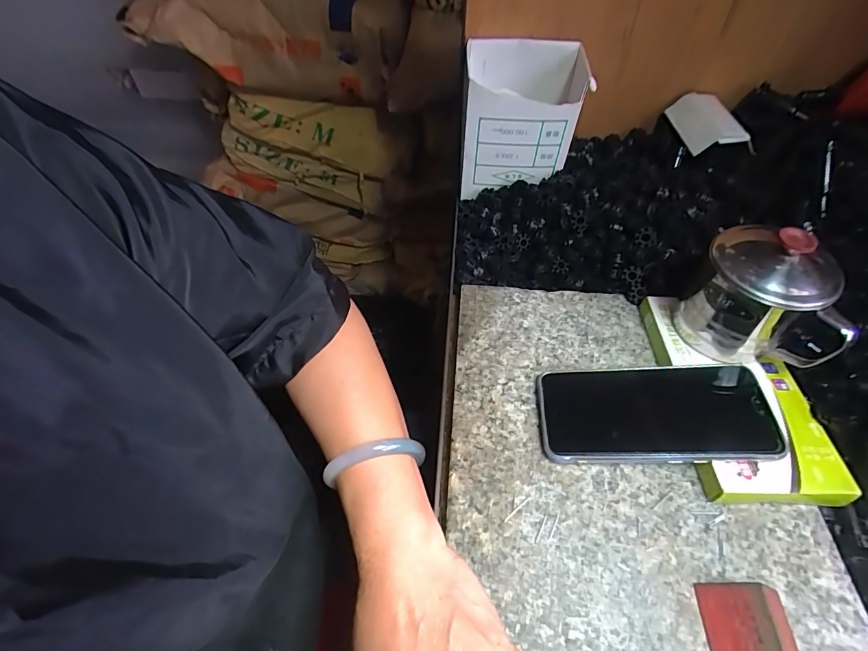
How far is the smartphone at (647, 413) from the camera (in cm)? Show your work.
Edges: (538, 423), (777, 417)
True size across the line of sight ~ 17.9 cm
Size in the image = sqrt((777 - 538)**2 + (423 - 417)**2) = 239 px
Focal length ~ 420 px
Distance from the camera = focal length * true size / size in the image = 420 * 17.9 / 239 = 31.5 cm
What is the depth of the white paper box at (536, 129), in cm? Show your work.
Edges: (529, 38), (529, 183)
True size across the line of sight ~ 16.0 cm
Size in the image = 183 - 38 = 145 px
Distance from the camera = focal length * true size / size in the image = 420 * 16.0 / 145 = 46.3 cm
